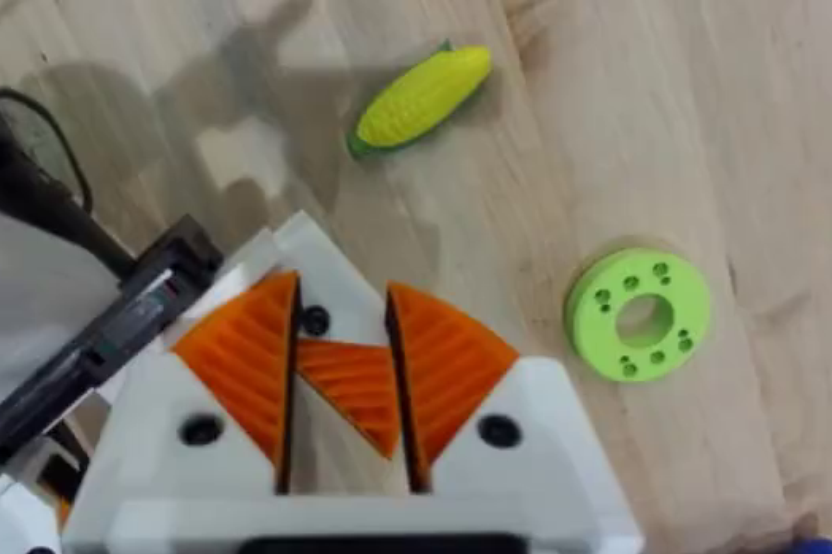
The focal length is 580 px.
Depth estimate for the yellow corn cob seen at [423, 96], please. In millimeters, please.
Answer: 315
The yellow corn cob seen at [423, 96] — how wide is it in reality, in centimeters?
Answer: 3.4
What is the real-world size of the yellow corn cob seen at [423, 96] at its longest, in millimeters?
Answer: 93
